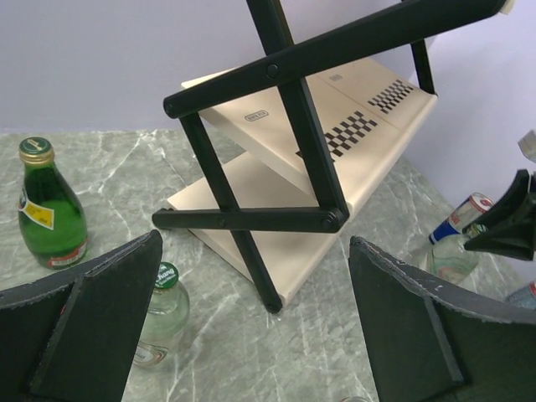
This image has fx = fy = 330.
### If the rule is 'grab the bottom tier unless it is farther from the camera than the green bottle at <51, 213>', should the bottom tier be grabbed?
No.

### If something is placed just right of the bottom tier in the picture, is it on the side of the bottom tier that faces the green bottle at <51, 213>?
No.

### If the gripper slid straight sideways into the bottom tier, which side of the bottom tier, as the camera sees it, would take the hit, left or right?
Left.

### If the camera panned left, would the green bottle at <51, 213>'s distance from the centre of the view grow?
No.

